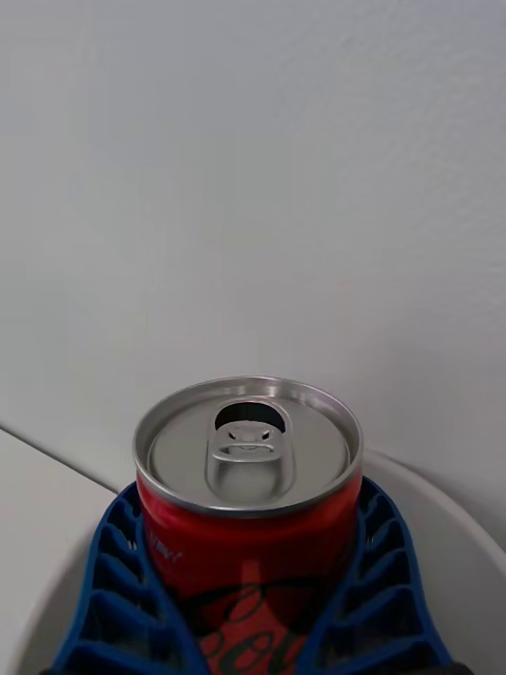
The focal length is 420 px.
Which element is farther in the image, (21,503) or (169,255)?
(21,503)

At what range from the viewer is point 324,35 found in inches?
5.05

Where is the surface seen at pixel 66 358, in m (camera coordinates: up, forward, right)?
(-0.014, 0.339, -0.149)

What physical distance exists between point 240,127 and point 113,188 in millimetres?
83

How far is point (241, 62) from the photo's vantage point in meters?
0.145

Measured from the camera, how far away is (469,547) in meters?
0.177

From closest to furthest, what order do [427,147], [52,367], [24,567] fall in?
[427,147]
[52,367]
[24,567]

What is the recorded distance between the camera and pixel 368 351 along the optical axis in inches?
7.33

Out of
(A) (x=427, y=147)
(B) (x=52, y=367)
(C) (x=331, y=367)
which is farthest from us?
(B) (x=52, y=367)

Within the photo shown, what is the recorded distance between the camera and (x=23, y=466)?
514 mm

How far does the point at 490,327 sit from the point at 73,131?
20.7 centimetres

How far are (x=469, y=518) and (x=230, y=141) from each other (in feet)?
0.621

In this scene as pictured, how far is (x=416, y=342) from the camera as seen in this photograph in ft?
0.563

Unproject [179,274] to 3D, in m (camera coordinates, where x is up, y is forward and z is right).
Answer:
(0.035, 0.220, -0.036)

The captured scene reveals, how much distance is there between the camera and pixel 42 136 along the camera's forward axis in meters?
0.214

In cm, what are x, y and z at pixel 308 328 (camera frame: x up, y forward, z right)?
(0.6, 19.6, 2.8)

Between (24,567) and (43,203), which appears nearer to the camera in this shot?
(43,203)

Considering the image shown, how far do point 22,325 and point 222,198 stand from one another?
25.1 centimetres

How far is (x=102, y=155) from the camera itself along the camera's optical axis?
7.90 inches

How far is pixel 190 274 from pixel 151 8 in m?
0.110

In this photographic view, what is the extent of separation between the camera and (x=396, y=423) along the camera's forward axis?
0.198m

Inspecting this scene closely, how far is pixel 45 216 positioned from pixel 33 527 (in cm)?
36.1

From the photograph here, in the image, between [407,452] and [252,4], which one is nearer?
[252,4]
